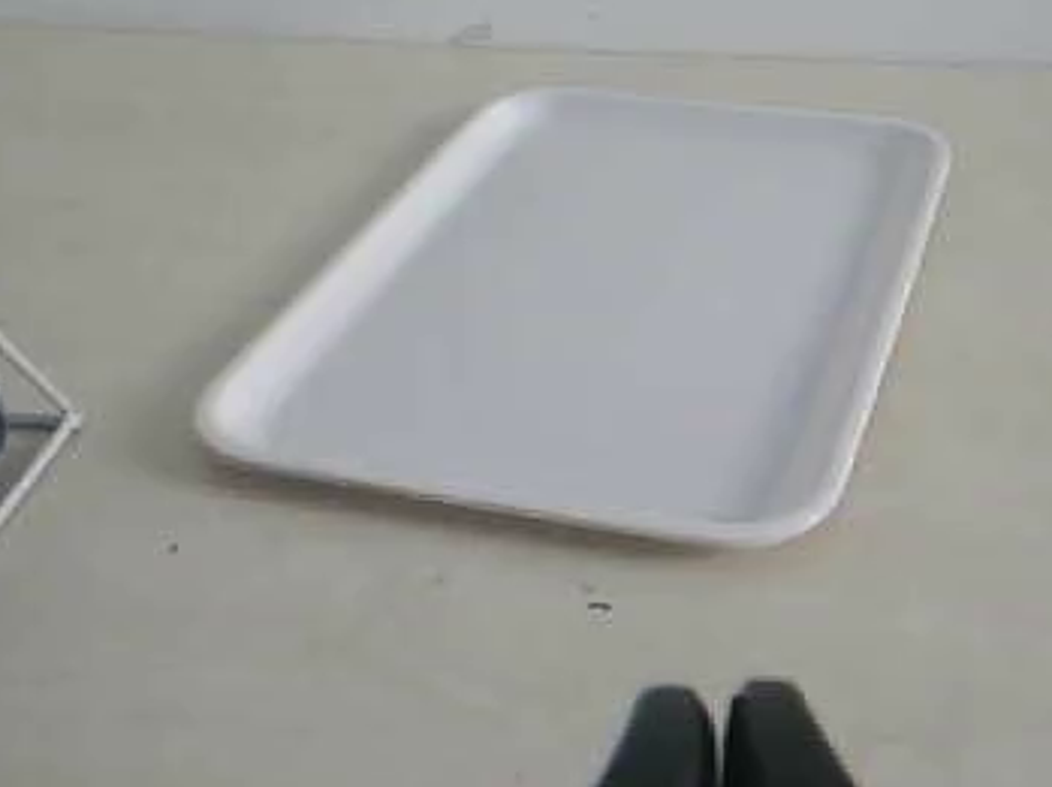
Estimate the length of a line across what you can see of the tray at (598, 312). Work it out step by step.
True span ~ 19.6 cm
Edges: (332, 254), (893, 351)
Span in pixels = sqrt((893 - 332)**2 + (351 - 254)**2) = 569 px
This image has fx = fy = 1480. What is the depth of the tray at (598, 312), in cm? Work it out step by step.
Distance from the camera = focal length * true span / span in pixels = 1480 * 19.6 / 569 = 51.0 cm
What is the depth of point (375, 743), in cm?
35.2
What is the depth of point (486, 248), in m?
0.53
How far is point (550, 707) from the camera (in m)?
0.36
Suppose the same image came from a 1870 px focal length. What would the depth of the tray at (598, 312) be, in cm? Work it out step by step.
Distance from the camera = focal length * true span / span in pixels = 1870 * 19.6 / 569 = 64.4 cm
